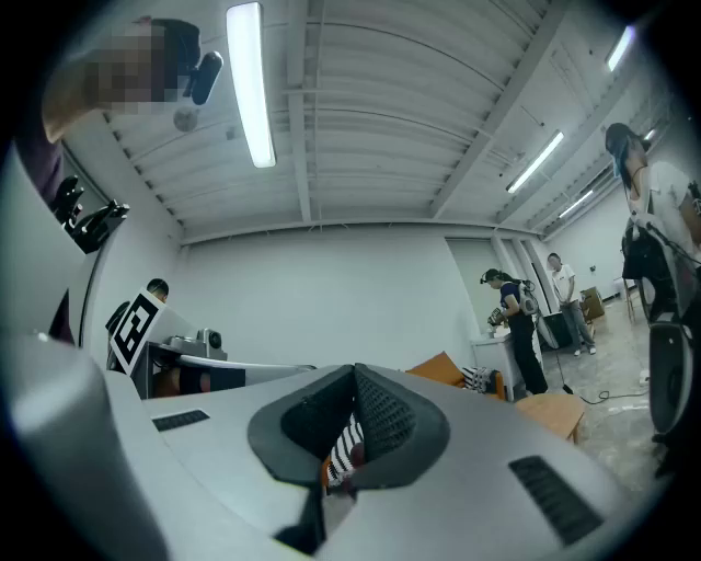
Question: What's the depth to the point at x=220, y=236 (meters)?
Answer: 1.80 meters

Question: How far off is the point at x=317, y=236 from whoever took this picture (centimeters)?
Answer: 218 centimeters

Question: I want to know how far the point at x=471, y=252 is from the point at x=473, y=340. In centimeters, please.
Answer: 178 centimeters

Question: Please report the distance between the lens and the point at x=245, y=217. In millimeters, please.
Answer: 1892 millimeters

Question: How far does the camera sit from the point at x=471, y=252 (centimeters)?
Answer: 278 centimeters

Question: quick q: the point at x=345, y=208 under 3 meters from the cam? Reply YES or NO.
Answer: YES

